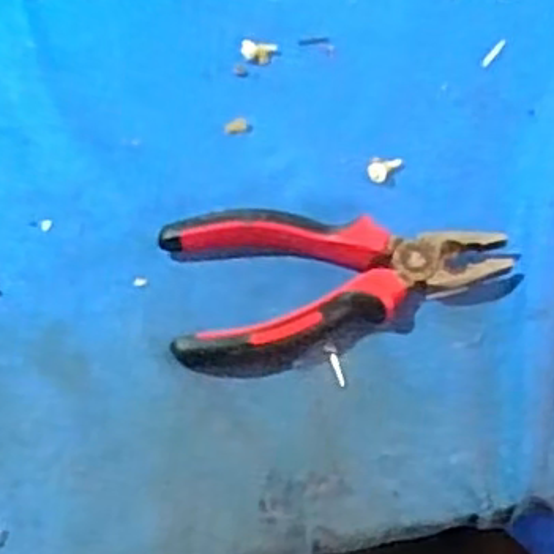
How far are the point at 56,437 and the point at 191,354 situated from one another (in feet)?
0.22

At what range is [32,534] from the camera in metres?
0.38

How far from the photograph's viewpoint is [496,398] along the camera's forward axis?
0.40m

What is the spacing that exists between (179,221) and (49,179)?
0.07 m

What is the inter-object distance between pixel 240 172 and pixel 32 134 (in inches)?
4.23

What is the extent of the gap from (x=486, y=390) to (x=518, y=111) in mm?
166

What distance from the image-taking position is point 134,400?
407 mm

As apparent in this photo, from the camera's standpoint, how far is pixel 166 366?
41.5cm

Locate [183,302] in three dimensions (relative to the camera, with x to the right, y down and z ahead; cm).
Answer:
(-4.3, 1.2, 43.2)

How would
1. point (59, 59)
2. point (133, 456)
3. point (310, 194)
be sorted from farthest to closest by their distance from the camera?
1. point (59, 59)
2. point (310, 194)
3. point (133, 456)

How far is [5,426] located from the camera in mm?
403

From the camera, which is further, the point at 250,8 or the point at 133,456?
the point at 250,8

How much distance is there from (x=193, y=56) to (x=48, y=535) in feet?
0.86

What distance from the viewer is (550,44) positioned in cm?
50.8

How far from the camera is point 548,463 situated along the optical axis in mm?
387

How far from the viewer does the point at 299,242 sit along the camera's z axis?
435 millimetres

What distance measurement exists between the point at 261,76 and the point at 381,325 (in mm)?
161

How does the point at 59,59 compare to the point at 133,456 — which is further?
the point at 59,59

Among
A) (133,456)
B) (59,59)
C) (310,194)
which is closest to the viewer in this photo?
(133,456)

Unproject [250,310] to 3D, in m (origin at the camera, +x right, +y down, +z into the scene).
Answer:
(-0.012, 0.016, 0.431)

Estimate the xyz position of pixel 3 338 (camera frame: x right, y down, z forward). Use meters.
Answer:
(-0.122, 0.028, 0.424)

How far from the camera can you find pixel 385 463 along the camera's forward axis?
0.39m

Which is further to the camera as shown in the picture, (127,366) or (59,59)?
(59,59)
